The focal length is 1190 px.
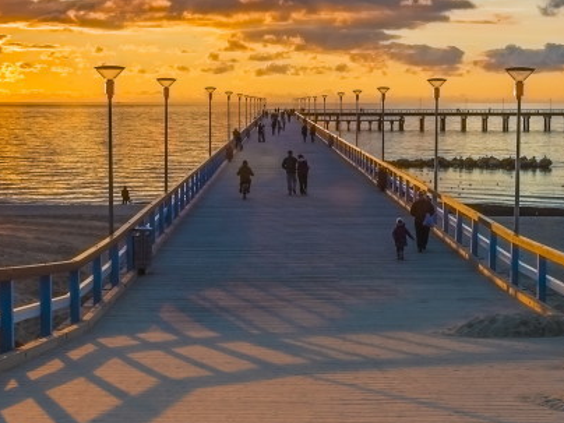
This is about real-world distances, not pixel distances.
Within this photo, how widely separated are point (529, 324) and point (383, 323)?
1990 mm

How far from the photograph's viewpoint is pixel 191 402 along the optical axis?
8.52 meters

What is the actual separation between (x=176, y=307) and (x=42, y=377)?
5.97 m

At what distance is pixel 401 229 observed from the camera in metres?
20.5

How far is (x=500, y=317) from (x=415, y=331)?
1004mm

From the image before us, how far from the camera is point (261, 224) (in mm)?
26601

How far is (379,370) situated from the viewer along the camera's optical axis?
10305 millimetres

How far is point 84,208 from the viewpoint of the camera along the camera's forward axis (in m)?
56.1

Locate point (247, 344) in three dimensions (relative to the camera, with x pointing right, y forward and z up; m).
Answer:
(-0.36, 12.55, -1.41)

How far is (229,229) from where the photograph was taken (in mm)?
25511

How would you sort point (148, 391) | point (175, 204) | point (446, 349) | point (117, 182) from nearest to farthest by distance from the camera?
1. point (148, 391)
2. point (446, 349)
3. point (175, 204)
4. point (117, 182)

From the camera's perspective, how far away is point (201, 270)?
1968 centimetres

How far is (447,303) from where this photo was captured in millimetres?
15983

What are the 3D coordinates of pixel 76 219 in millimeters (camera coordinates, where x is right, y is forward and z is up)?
(-8338, 48191, -350)

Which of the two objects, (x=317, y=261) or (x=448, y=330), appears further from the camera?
(x=317, y=261)

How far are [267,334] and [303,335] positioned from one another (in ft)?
1.41

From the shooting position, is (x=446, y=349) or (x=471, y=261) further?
(x=471, y=261)

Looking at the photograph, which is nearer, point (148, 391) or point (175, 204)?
point (148, 391)

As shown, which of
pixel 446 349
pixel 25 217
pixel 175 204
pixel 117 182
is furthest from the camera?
pixel 117 182

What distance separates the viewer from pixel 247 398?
8.72 metres

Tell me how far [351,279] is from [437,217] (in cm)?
641

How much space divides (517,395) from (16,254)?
95.8ft

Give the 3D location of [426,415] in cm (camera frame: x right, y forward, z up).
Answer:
(93, 761, -131)
